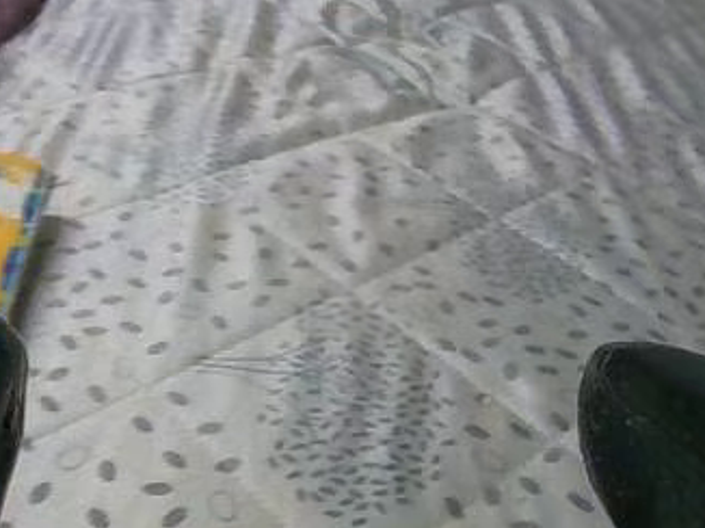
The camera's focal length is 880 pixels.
Input: what depth is pixel [645, 319] at
A: 15.1in
B: 22.4in
Output: A
Input: Work out how far pixel [126, 449] is from the camera's viewpoint.
A: 10.8in
B: 15.4in
Output: A
Input: Is pixel [299, 366] nearer the camera than pixel [621, 388] is?
A: Yes
B: No
Output: B
